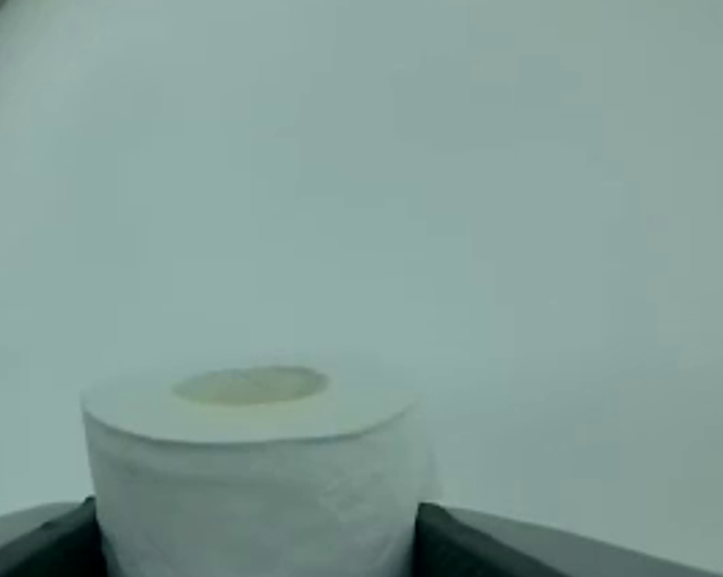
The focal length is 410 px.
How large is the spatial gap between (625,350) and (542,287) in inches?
3.14

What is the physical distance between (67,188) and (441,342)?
659 millimetres

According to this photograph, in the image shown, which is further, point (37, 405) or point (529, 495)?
point (37, 405)

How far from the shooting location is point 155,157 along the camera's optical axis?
1.685 ft

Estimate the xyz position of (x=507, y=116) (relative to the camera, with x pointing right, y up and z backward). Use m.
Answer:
(0.134, 0.151, -0.362)

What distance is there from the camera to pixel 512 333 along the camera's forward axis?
1.112ft

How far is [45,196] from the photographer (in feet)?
2.04

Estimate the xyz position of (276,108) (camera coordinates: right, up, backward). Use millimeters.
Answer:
(-91, 209, -450)

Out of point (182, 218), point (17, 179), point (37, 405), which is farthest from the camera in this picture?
point (17, 179)

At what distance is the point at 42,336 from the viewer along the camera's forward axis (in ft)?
1.87

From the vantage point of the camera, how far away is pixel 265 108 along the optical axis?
45.6 centimetres

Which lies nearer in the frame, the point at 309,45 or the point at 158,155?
the point at 309,45

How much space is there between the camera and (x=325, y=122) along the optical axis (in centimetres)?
42.5

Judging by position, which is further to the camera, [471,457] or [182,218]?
[182,218]

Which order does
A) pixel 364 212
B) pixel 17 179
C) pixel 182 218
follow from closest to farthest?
pixel 364 212 < pixel 182 218 < pixel 17 179

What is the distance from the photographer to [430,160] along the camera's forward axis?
38.1 cm

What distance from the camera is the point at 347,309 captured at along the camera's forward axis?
390 millimetres

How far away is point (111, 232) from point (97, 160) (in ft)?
0.48

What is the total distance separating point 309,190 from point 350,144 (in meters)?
0.06

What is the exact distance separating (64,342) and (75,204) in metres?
0.23

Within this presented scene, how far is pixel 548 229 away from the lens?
34.0 centimetres

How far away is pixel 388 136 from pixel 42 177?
2.236ft

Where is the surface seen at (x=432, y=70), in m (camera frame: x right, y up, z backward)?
(0.077, 0.213, -0.391)
